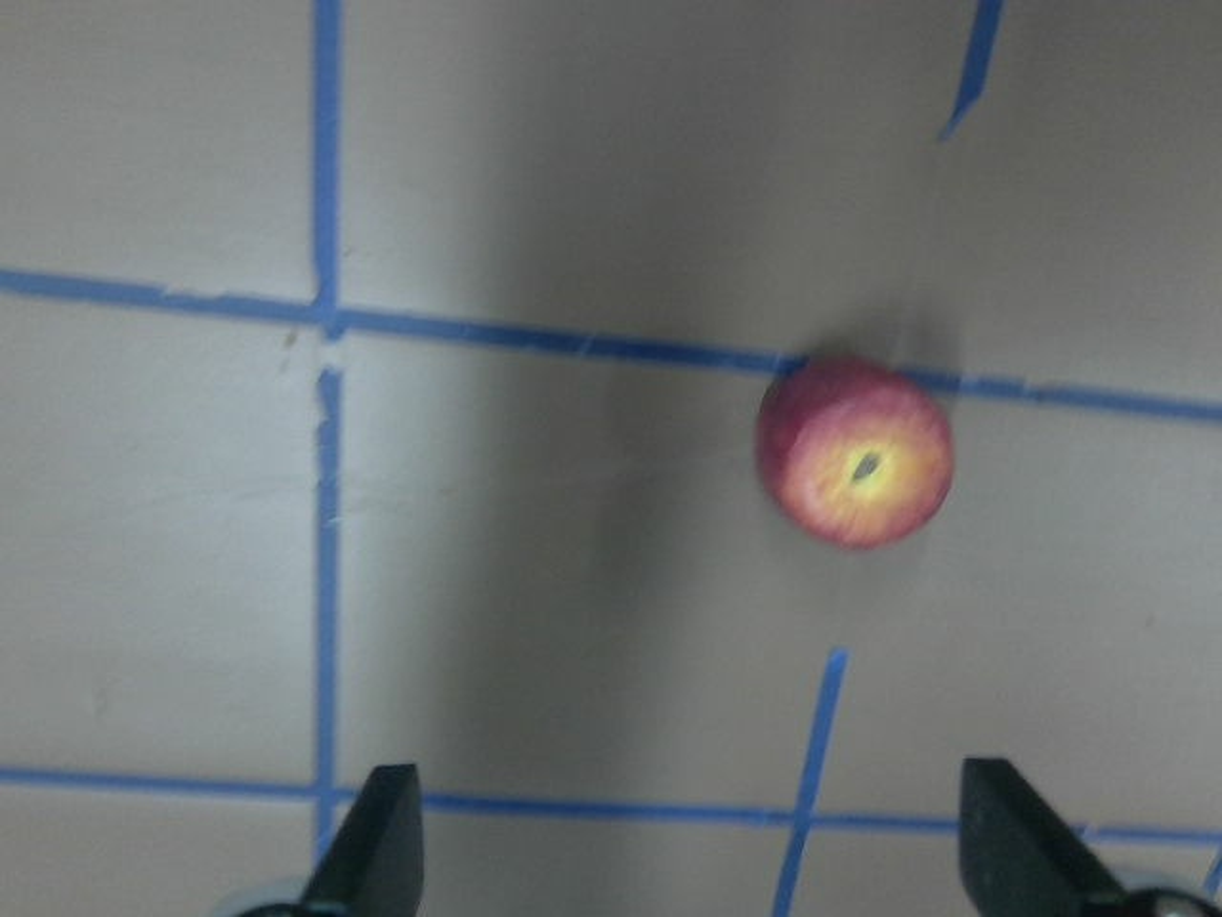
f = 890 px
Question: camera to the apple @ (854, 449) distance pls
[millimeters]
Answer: about 378 mm

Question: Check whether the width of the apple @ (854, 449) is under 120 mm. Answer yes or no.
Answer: yes

